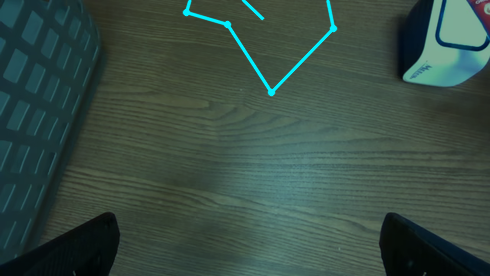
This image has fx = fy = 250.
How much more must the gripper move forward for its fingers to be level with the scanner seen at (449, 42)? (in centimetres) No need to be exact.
27 centimeters

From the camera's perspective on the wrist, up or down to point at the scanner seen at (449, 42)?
Up

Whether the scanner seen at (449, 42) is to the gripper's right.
Yes

